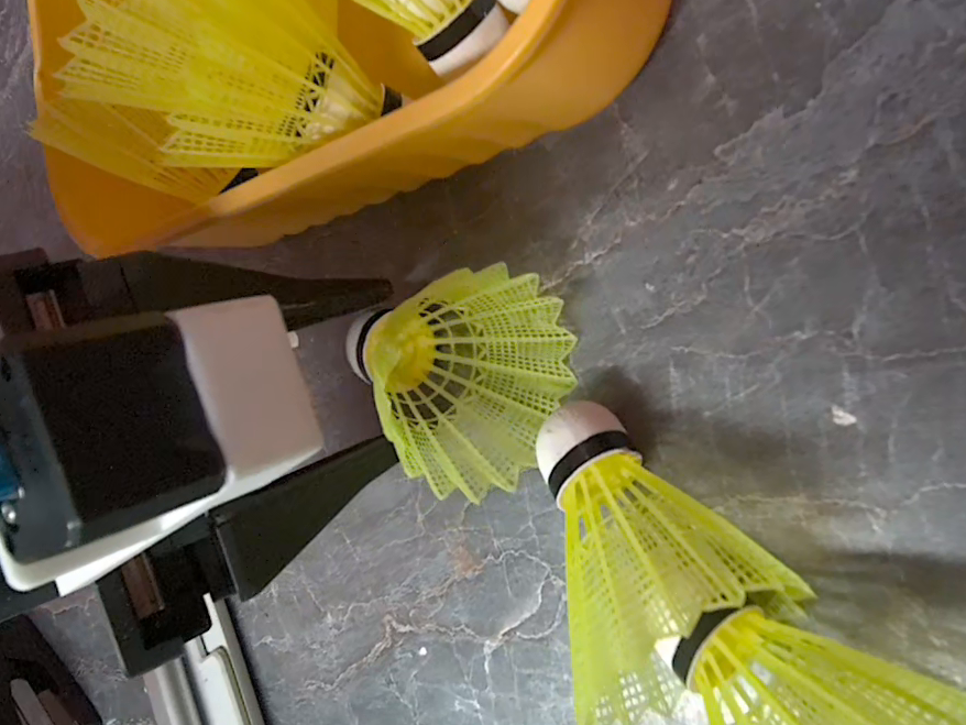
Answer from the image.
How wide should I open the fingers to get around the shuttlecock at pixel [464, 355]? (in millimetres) Probably around 65 millimetres.
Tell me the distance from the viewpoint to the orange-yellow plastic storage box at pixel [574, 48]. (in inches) Depth: 6.8 inches.
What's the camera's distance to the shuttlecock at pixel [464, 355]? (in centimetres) Roughly 23.1 centimetres.
